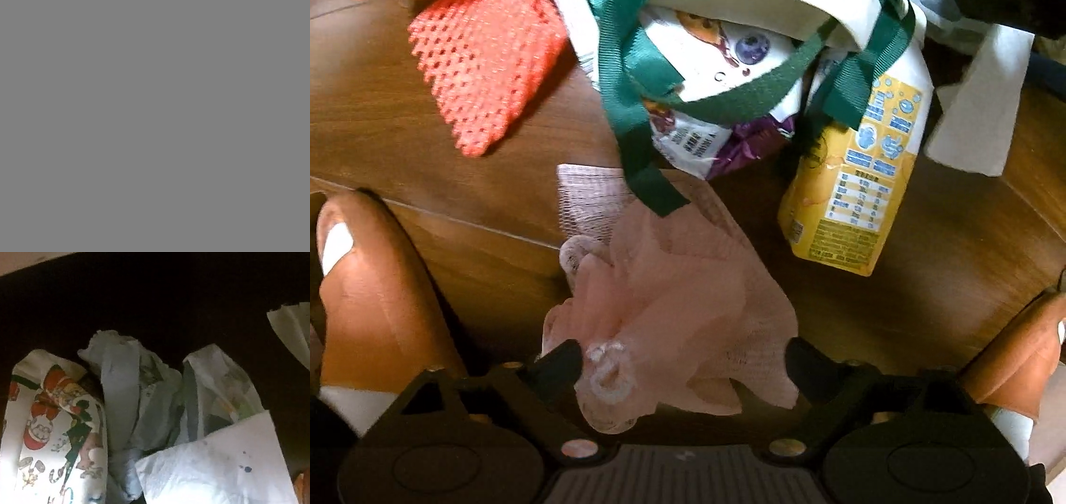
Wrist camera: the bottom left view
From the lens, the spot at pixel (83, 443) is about 7.5 in away.
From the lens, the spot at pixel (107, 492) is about 7.3 in away.
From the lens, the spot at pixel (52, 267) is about 12.3 in away.
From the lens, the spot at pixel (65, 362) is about 8.6 in away.
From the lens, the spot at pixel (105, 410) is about 7.8 in away.
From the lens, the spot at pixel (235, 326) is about 9.3 in away.
